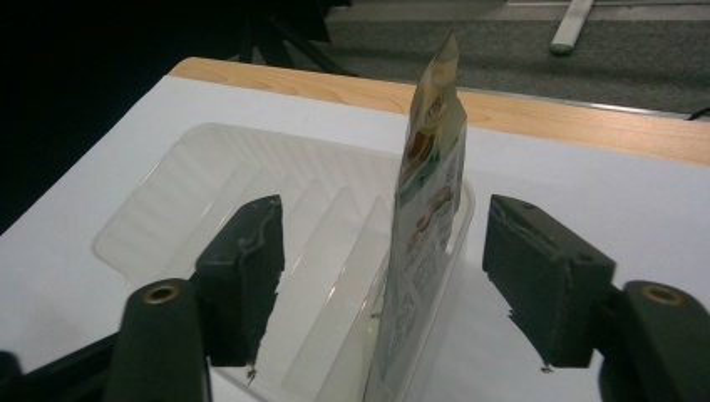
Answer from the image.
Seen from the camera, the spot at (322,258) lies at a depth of 27.0 cm.
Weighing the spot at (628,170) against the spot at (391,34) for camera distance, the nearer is the spot at (628,170).
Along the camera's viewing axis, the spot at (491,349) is 22.4 cm out.
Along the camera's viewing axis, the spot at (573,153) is 28.3 cm out.
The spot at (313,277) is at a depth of 26.6 cm.
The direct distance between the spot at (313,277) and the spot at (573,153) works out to 22.2 cm.
